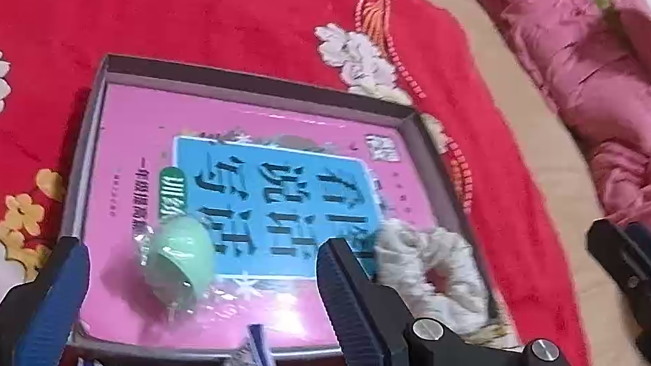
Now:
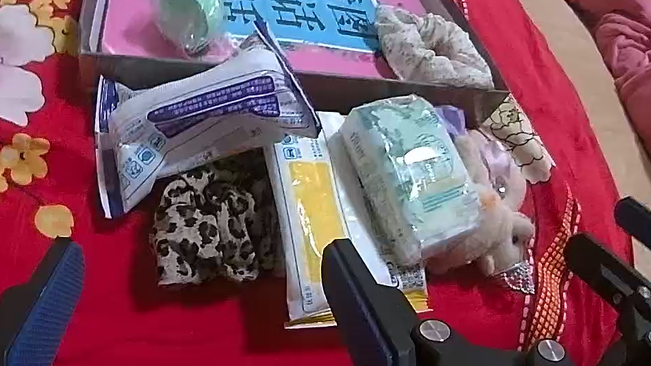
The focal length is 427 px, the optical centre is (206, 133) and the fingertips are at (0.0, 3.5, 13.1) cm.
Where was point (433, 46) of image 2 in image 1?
[432, 275]
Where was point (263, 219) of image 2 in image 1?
out of view
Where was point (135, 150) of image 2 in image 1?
out of view
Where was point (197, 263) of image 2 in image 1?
out of view
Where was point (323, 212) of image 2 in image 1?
out of view
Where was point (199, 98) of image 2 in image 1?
out of view
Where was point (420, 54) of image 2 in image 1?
[418, 295]
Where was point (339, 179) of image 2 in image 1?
out of view
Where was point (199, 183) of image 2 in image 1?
out of view
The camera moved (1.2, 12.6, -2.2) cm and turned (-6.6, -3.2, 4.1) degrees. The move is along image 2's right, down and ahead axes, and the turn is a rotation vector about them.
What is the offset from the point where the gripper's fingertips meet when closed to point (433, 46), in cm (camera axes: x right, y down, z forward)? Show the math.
In image 1: (432, 275)
Lens distortion: too large to triangulate
Depth ≈ 30.0 cm
Right of the camera ≈ 18.0 cm
Down from the camera ≈ -6.9 cm
Offset = (right, down, depth) − fingertips = (18.0, -6.9, 30.0) − (0.0, 3.5, 13.1) = (18.0, -10.4, 16.9) cm
Would the fingertips close on that exact spot? no
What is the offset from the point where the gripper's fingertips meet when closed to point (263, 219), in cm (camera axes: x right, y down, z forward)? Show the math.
In image 1: out of view, so can't triangulate
Depth ≈ 20.1 cm
Right of the camera = (x − centre x) × depth ÷ focal length = (263 − 206) × 20.1 ÷ 427 = 2.7 cm
Down from the camera = (y − centre y) × depth ÷ focal length = (219 − 133) × 20.1 ÷ 427 = 4.0 cm
Offset = (right, down, depth) − fingertips = (2.7, 4.0, 20.1) − (0.0, 3.5, 13.1) = (2.7, 0.5, 7.0) cm
Would the fingertips close on that exact spot? no
